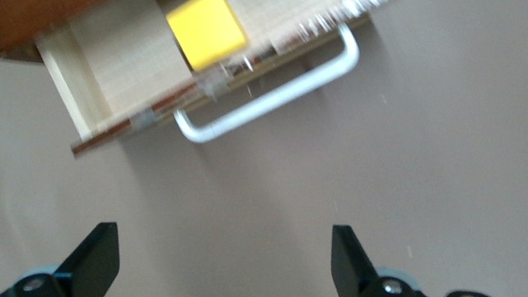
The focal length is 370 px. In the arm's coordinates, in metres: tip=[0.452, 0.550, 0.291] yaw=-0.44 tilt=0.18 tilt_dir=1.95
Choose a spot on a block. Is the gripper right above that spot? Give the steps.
Block: at (205, 30)
Going straight down, the gripper lands at: (274, 150)
Error right in the picture ≈ -0.042 m
Error up in the picture ≈ 0.118 m
Picture right, in the arm's axes = (cos(yaw), sin(yaw)) = (cos(-0.44), sin(-0.44)) = (0.905, -0.426)
Picture up, in the arm's axes = (-sin(yaw), cos(yaw)) = (0.426, 0.905)
Move = error right · picture right + error up · picture up = -0.042 · (0.905, -0.426) + 0.118 · (0.426, 0.905) = (0.012, 0.125) m
Goal = tip + move = (0.452, 0.550) + (0.012, 0.125) = (0.464, 0.675) m
Distance to move = √(0.012² + 0.125²) = 0.126 m
Lined up (within 0.02 m)? 0.126 ≥ 0.02, so no
